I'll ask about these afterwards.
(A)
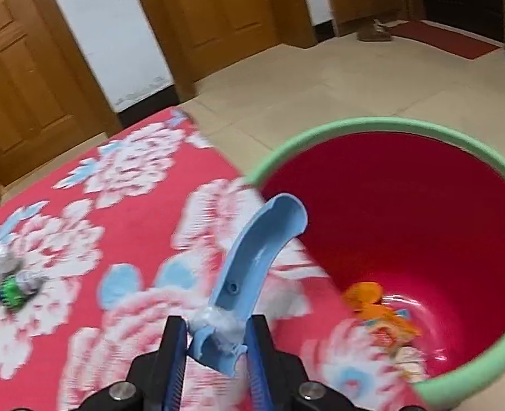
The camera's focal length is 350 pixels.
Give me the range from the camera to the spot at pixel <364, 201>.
It's roughly 34.6 centimetres from the lens.
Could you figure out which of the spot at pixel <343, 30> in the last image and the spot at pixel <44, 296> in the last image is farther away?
It would be the spot at pixel <343, 30> in the last image.
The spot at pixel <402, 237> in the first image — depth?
Approximately 36.7 centimetres.
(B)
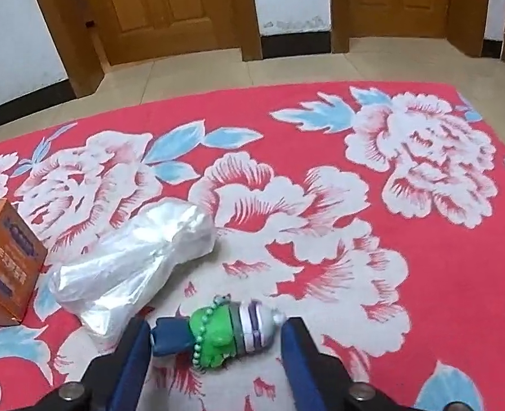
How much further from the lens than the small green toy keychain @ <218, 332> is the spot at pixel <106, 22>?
Close to 153.8 centimetres.
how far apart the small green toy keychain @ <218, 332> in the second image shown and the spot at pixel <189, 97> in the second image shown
Estimated: 20.8 centimetres.
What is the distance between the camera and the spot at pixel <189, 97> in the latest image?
Looks like 26.8 centimetres.
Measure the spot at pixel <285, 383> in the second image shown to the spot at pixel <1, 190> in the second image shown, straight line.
Around 24.8 centimetres, point to point.
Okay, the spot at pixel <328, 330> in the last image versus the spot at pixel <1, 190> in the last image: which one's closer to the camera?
Closer: the spot at pixel <328, 330> in the last image
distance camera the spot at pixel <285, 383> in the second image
Estimated at 11.4 centimetres.
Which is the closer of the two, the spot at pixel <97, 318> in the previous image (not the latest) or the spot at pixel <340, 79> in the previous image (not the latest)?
The closer one is the spot at pixel <97, 318> in the previous image (not the latest).
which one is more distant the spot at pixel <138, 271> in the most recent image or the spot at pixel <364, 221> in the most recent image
Looks like the spot at pixel <364, 221> in the most recent image.
